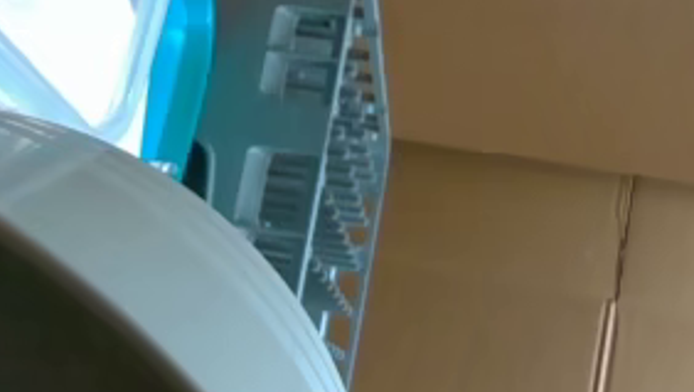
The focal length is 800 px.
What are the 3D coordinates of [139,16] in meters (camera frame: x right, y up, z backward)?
(-0.098, 0.084, -0.390)

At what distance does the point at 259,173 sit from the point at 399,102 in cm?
62.2

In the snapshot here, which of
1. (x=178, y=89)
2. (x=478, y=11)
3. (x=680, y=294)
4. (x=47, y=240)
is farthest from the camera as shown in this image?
(x=680, y=294)

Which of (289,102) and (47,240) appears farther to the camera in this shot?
(289,102)

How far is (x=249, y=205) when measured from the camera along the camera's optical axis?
19.74 inches

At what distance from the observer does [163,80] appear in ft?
1.59

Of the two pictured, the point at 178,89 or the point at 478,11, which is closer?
the point at 178,89

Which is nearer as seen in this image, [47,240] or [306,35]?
[47,240]

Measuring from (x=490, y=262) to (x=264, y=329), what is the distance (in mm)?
1144

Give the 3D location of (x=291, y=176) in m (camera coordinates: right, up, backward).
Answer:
(-0.034, 0.011, -0.507)

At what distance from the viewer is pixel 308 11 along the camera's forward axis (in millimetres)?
530

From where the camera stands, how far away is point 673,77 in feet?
2.98

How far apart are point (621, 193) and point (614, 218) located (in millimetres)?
43

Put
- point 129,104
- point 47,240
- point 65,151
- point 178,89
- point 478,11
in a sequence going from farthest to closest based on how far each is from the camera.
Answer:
point 478,11 → point 178,89 → point 129,104 → point 65,151 → point 47,240

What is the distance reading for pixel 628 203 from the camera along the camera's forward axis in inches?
48.47

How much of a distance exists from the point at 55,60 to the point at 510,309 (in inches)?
37.10

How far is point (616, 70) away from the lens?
919mm

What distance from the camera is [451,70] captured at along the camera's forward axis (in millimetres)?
994

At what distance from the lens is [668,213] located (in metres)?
1.23

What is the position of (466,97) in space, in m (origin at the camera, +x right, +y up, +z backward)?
(0.155, 0.125, -1.050)

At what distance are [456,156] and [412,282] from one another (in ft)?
0.69

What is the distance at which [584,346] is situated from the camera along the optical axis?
1163mm

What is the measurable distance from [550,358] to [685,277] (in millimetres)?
249
